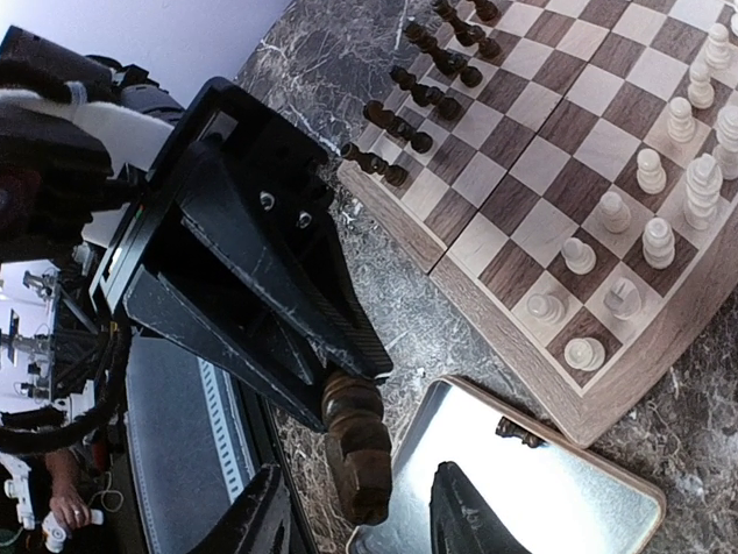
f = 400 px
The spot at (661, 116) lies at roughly one hundred sixty-seven millimetres from the camera.
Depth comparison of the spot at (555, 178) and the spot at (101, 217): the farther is the spot at (555, 178).
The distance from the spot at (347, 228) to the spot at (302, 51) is three hundred seventeen millimetres.
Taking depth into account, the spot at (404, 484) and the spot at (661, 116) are two hundred eighty-eight millimetres apart.
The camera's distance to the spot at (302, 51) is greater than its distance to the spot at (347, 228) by one hundred forty-one millimetres.
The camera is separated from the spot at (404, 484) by two hundred fifty-nine millimetres.
